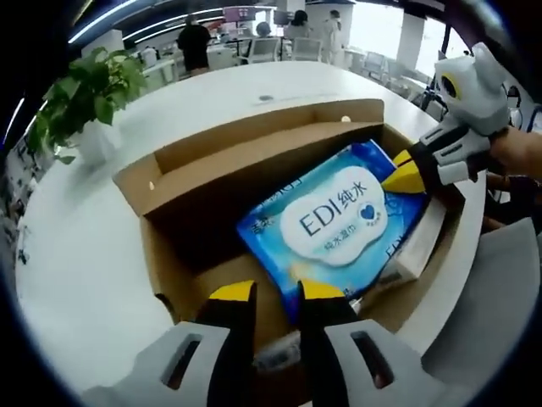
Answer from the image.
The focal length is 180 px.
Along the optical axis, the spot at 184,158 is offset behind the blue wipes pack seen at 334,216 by 85 mm.
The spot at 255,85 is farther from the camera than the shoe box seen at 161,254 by 400 mm.
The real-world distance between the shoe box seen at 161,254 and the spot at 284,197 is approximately 113 mm.
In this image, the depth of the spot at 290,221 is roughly 152 mm.
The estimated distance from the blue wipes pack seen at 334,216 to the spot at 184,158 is 223 mm.
